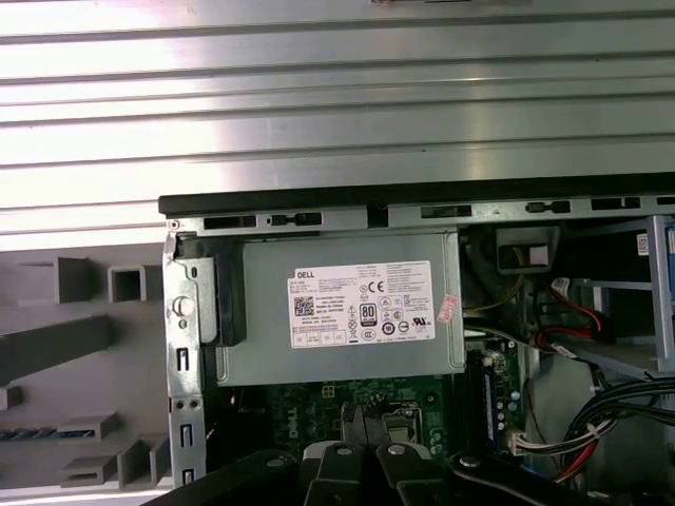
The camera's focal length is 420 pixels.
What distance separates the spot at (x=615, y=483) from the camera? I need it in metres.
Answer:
Approximately 0.378 metres.
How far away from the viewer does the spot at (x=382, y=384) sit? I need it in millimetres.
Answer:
I'd say 362 millimetres.
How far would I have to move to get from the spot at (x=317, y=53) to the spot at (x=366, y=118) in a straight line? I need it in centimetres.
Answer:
It comes to 7.7 centimetres.
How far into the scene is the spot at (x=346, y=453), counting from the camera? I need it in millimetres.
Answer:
Looks like 109 millimetres.
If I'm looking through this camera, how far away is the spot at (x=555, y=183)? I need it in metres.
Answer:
Around 0.216 metres.
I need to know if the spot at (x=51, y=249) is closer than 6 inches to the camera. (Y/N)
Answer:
N.
